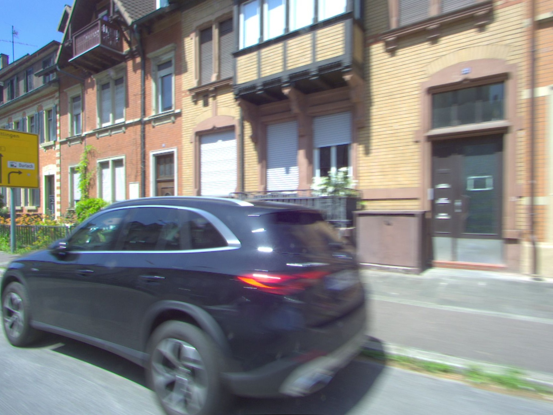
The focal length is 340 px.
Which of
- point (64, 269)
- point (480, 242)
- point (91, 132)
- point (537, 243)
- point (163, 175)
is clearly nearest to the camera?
point (64, 269)

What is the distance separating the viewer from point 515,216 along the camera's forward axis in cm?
646

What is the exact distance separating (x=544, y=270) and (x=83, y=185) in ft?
54.4

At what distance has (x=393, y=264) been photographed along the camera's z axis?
7.00m

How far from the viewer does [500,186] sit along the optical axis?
22.3 ft

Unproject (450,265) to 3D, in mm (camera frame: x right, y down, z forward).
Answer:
(3673, 1180, 7094)

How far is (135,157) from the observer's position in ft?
44.1

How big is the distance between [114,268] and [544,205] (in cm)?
720

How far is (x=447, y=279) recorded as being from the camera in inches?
253

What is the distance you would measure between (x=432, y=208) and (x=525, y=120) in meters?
2.31

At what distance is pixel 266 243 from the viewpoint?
241 cm

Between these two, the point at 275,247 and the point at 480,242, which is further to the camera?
the point at 480,242

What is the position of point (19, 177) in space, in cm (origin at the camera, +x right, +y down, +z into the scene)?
(-963, -108, 1286)

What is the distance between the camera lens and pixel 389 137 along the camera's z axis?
794cm

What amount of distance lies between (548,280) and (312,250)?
19.5ft

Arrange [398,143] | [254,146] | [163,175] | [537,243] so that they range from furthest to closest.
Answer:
1. [163,175]
2. [254,146]
3. [398,143]
4. [537,243]

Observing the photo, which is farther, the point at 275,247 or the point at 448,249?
the point at 448,249

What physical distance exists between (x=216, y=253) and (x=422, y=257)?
551 centimetres

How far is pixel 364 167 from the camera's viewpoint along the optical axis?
27.0 feet

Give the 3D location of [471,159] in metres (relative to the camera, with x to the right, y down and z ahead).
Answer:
(4.12, -0.96, 7.12)

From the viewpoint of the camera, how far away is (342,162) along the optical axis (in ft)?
45.7

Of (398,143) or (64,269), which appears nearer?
(64,269)

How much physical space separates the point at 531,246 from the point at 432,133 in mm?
2877
